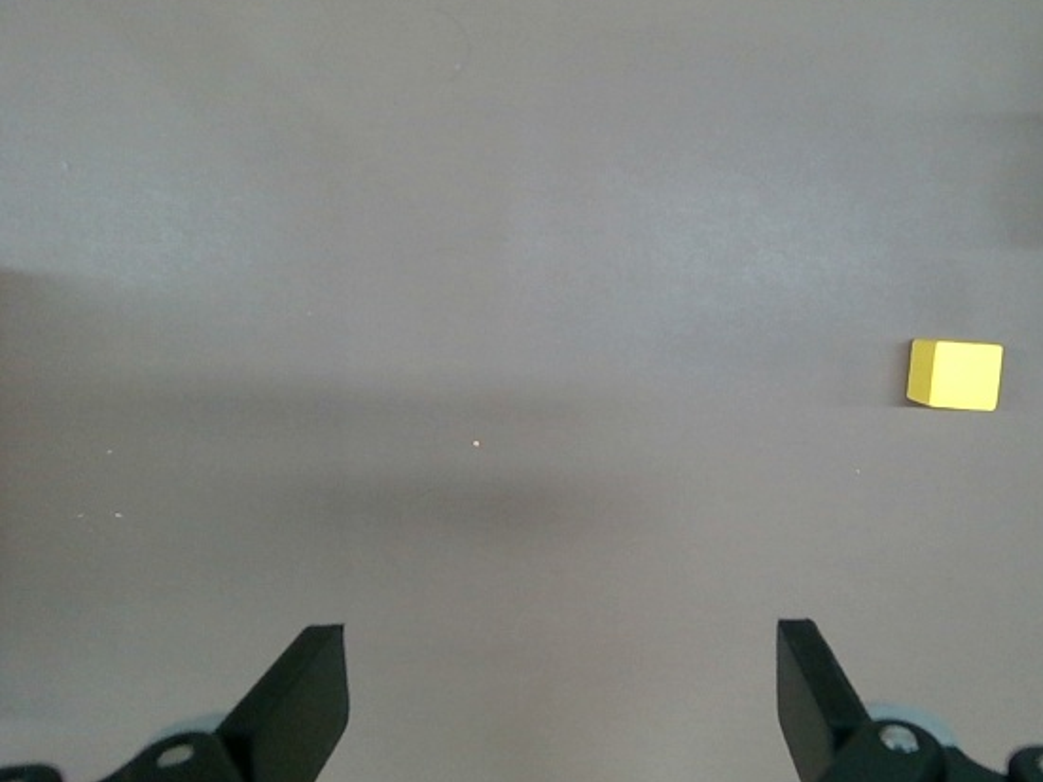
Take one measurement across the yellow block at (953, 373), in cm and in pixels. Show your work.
True size ~ 5.1 cm
Opposite edges: (951, 410), (956, 342)
Size in pixels = sqrt((956 - 951)**2 + (410 - 342)**2) = 68 px
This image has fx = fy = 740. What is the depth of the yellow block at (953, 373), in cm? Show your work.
Distance from the camera = focal length * true size / size in pixels = 740 * 5.1 / 68 = 55.5 cm
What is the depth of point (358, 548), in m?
0.62
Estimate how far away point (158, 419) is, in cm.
61.3
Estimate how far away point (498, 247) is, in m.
0.59
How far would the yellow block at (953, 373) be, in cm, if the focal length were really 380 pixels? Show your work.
Distance from the camera = focal length * true size / size in pixels = 380 * 5.1 / 68 = 28.5 cm
